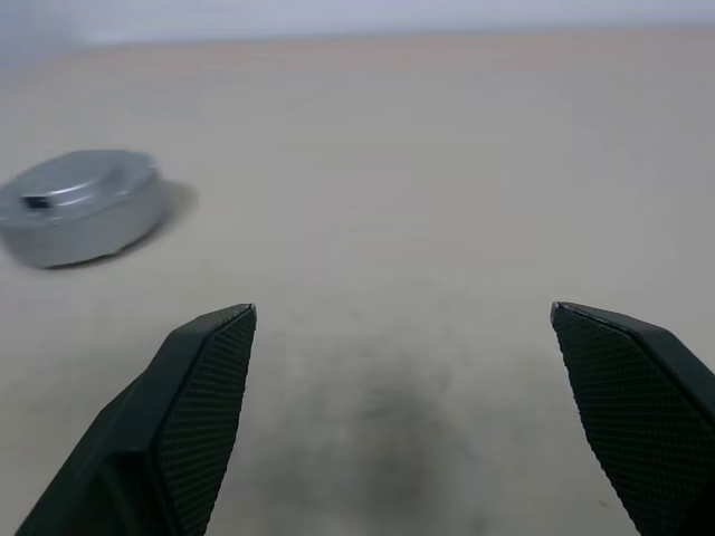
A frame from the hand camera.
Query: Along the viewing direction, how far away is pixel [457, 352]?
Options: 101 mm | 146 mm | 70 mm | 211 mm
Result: 146 mm
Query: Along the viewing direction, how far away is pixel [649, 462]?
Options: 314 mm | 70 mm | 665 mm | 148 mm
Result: 70 mm
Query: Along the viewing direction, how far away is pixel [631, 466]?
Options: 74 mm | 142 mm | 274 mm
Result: 74 mm
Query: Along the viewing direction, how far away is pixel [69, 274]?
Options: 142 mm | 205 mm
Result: 205 mm
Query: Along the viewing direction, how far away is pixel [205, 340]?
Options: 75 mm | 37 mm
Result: 75 mm
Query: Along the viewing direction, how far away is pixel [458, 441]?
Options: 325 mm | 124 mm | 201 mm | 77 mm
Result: 124 mm
